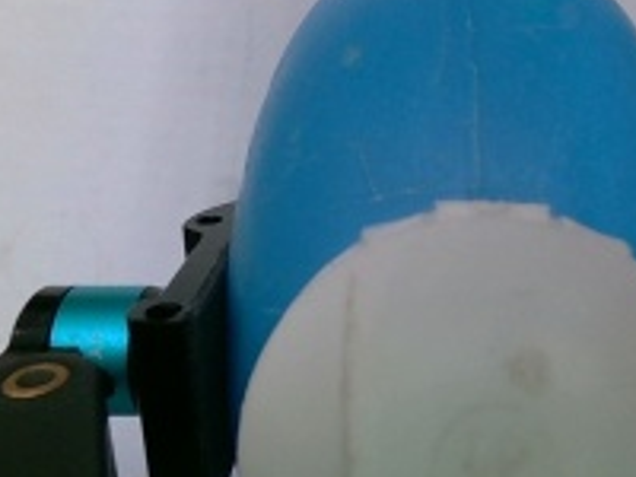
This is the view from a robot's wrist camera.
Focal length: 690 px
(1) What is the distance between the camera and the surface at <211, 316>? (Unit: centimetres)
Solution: 8.7 centimetres
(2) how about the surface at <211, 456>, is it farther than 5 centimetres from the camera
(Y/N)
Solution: Y
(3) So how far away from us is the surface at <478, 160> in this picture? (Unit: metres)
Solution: 0.074 metres
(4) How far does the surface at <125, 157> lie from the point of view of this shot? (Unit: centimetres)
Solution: 35.2 centimetres
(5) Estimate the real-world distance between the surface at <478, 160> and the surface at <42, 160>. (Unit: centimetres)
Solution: 32.7 centimetres
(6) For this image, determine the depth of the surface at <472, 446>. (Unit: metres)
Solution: 0.053 metres
